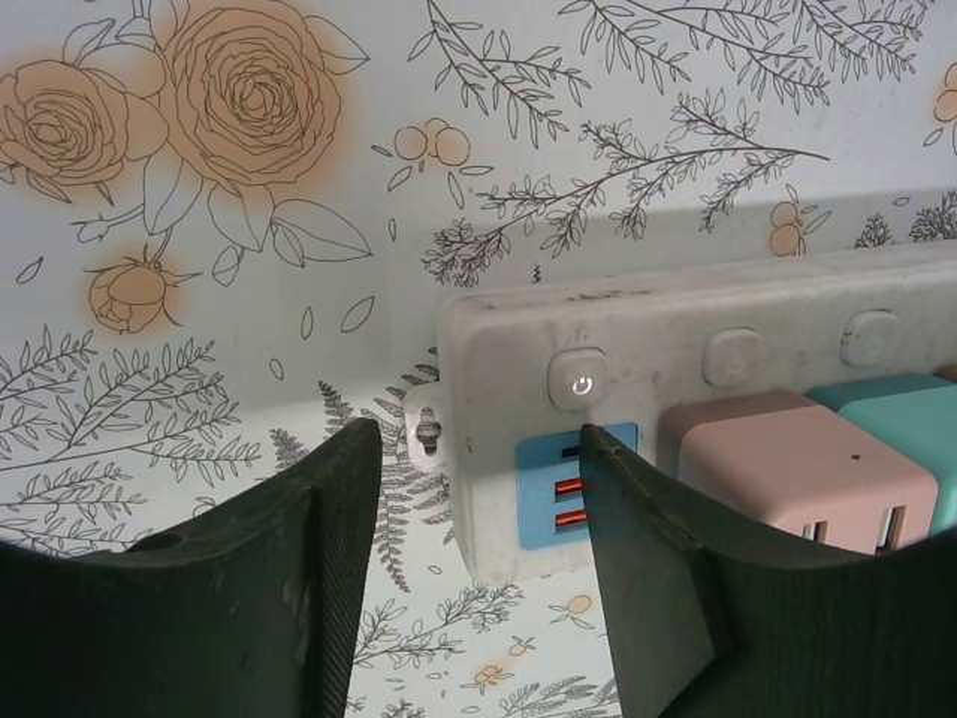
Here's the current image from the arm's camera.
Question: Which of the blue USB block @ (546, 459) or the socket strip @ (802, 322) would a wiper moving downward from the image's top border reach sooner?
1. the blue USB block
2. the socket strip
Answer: 2

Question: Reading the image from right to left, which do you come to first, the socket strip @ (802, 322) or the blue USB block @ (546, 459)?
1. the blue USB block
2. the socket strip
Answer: 2

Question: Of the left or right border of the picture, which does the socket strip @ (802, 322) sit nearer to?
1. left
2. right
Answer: 2

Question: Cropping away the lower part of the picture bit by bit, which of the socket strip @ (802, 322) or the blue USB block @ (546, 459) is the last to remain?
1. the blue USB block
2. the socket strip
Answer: 2

